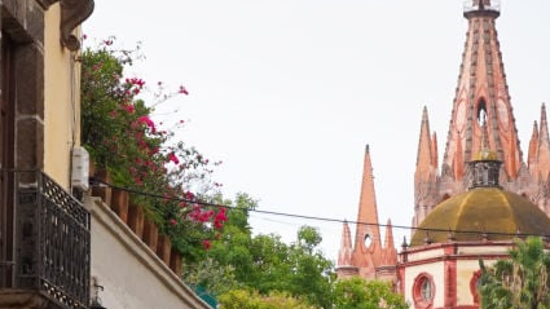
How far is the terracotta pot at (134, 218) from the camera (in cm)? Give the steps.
Edge pixels: (139, 205), (138, 237)
True span ~ 24.2 cm
Apparent span = sqrt((139 - 138)**2 + (237 - 205)**2) = 32 px
Focal length ~ 2030 px
Distance = focal length * true span / apparent span = 2030 * 24.2 / 32 = 1535.2 cm
